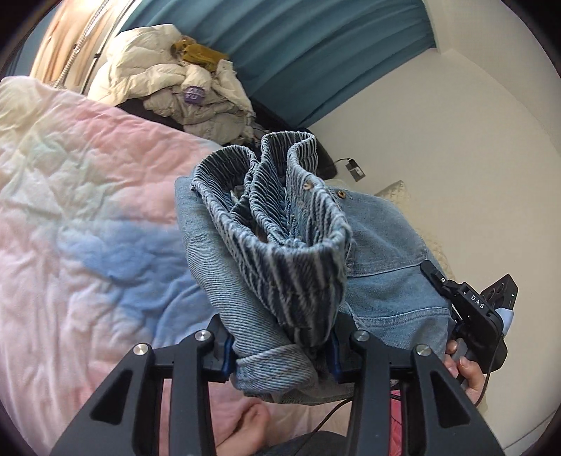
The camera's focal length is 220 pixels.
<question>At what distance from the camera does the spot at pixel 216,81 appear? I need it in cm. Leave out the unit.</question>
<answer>79.2</answer>
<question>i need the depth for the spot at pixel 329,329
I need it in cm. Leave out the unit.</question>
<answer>8.3</answer>
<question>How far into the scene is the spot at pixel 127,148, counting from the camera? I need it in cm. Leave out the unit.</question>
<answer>31.1</answer>
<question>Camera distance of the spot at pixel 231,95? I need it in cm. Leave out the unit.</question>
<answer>85.2</answer>
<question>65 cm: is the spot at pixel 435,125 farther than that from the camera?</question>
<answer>Yes.</answer>
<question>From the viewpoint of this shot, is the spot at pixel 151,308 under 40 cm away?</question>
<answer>Yes.</answer>
